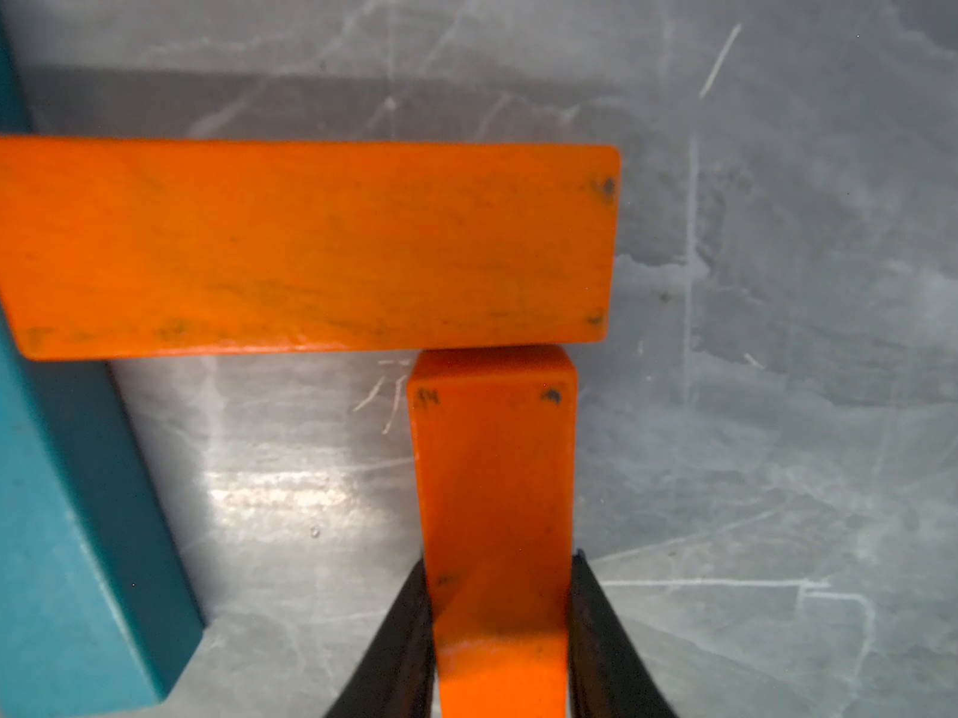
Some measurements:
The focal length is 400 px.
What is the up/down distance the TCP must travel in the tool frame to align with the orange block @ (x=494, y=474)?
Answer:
A correction of 3.7 cm up.
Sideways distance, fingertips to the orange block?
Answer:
My estimate is 0.2 cm left.
